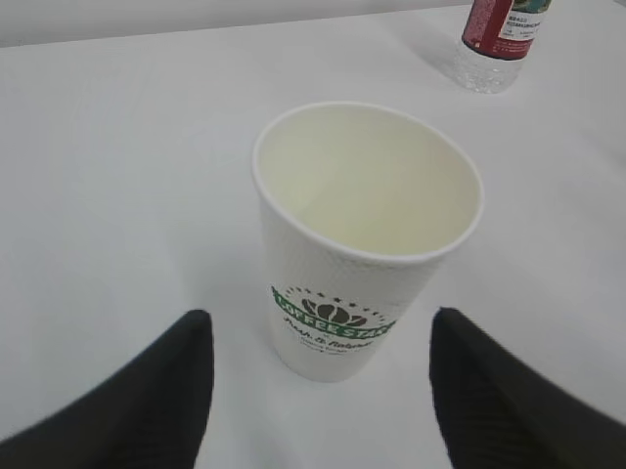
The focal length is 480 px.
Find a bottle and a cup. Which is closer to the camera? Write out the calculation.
Bottle: at (503, 26), depth ≈ 39.9 cm
Cup: at (370, 194), depth ≈ 22.1 cm
Comparison: 22.1 < 39.9
Closer: cup
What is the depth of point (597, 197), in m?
0.363
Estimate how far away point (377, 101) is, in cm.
41.3
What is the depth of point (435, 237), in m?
0.191
